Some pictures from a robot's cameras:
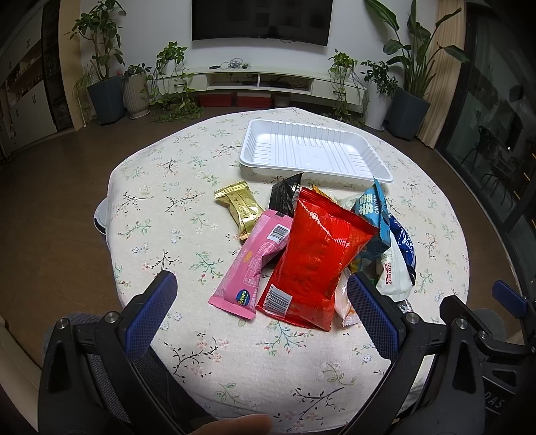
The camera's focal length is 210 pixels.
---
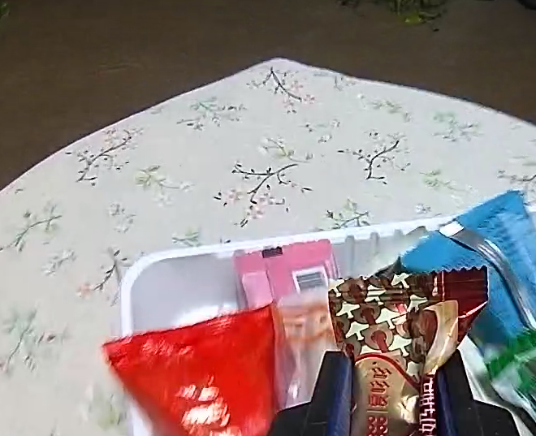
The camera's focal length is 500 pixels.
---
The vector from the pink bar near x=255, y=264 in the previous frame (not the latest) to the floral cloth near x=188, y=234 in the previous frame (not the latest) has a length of 10.7 centimeters.
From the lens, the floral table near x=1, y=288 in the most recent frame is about 26.8 centimeters away.
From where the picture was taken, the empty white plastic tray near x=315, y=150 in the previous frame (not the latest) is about 41.5 centimeters away.
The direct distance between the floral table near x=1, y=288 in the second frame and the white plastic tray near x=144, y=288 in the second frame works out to 10.2 centimeters.
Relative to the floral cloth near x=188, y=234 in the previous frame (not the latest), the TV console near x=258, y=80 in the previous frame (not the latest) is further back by 135.3 centimeters.
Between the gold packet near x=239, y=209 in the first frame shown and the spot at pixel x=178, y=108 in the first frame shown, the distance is 185.9 centimeters.
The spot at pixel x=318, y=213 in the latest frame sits 32.0 centimeters from the camera.
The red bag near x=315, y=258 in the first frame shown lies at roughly 16.1 centimeters from the camera.
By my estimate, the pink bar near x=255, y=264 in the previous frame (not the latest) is 19.1 centimeters from the camera.
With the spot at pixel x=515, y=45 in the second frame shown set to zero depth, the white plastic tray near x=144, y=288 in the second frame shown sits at -131.0 centimeters.
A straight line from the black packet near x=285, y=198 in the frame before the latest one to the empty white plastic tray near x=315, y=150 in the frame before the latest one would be 21.3 centimeters long.
